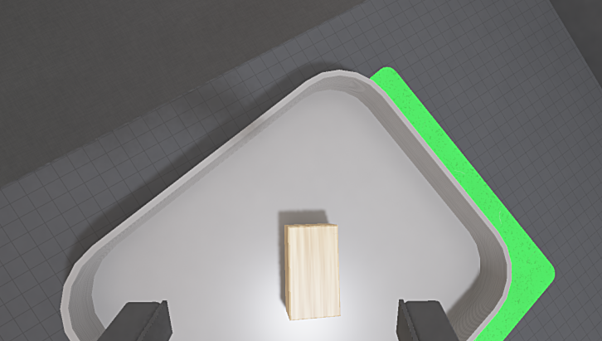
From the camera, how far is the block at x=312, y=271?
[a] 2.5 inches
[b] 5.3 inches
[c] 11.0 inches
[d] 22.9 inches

c

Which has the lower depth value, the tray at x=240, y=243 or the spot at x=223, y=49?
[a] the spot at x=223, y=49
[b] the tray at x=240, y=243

b

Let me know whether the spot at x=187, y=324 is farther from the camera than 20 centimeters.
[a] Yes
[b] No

a

